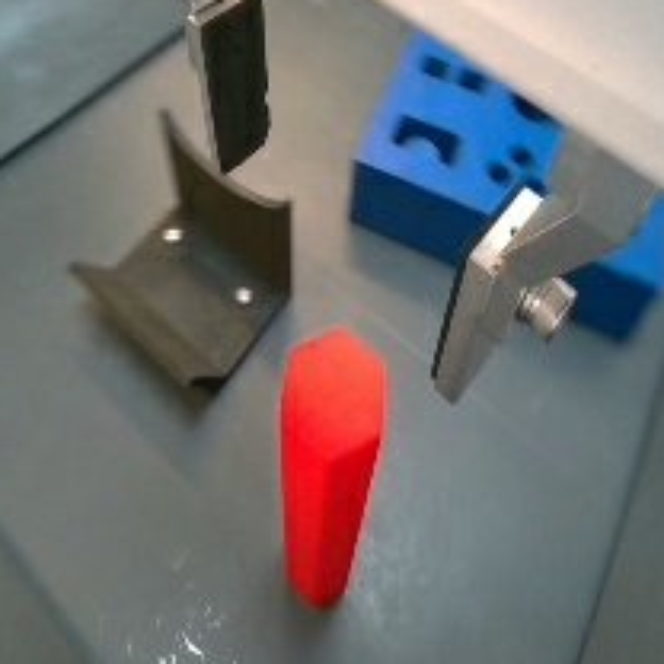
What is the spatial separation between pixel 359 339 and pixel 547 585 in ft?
0.56

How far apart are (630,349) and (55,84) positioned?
529 millimetres

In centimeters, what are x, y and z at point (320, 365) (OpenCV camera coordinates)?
(-0.4, 0.9, 18.1)

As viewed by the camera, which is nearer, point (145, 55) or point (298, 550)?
point (298, 550)

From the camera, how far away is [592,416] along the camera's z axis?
353 mm

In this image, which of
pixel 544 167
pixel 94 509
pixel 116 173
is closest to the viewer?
pixel 94 509

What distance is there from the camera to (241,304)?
1.216 ft

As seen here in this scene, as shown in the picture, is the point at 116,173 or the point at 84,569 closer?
the point at 84,569

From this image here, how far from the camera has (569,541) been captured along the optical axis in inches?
12.31

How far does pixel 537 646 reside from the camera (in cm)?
28.4

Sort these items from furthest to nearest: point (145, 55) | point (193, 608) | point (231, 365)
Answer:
1. point (145, 55)
2. point (231, 365)
3. point (193, 608)

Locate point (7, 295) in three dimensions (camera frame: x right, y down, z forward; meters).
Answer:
(-0.250, -0.021, 0.372)

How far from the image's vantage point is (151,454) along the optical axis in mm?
322

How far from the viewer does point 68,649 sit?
0.26 meters

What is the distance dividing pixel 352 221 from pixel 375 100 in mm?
133

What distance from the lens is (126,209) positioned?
0.42m

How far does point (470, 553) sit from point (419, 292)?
0.15 m

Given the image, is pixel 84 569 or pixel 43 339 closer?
pixel 84 569

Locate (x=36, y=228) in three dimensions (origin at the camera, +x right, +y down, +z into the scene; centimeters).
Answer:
(-24.7, -6.5, 40.4)

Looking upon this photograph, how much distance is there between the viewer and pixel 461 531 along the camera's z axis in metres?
0.31

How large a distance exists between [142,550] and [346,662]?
13.0 centimetres

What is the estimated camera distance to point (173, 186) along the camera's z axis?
0.43m

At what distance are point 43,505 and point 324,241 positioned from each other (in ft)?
0.82
